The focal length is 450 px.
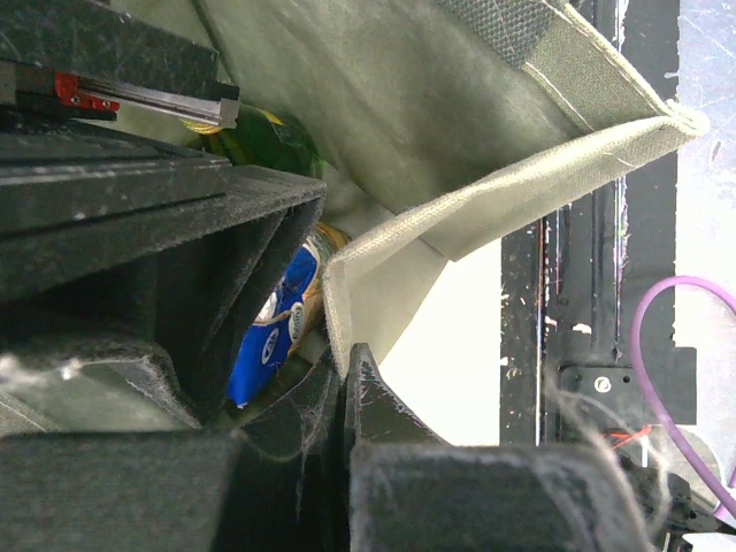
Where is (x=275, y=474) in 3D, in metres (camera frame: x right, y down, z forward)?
(-0.009, 0.018, 0.041)

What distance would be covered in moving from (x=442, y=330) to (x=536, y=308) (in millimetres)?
86

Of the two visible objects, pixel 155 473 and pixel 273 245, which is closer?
pixel 155 473

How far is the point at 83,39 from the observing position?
6.4 cm

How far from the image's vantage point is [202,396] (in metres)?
0.117

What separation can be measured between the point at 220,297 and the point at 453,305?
313 mm

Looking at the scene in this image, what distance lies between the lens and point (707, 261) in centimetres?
38.4

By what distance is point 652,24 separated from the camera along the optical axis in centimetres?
38.6

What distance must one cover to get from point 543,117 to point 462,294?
0.879ft

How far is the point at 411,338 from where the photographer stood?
39.9 centimetres

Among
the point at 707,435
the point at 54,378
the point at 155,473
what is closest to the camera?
the point at 155,473

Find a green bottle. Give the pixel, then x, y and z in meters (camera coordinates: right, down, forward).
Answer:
(265, 133), at (-0.066, -0.088, 0.270)

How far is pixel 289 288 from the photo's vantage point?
0.179 m

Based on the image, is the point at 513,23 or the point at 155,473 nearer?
the point at 155,473

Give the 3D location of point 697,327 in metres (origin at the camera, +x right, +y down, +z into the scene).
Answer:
(0.281, 0.041, 0.384)

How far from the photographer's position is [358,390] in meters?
0.103

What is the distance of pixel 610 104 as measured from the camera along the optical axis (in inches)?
4.67

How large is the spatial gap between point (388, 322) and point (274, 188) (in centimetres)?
30.1
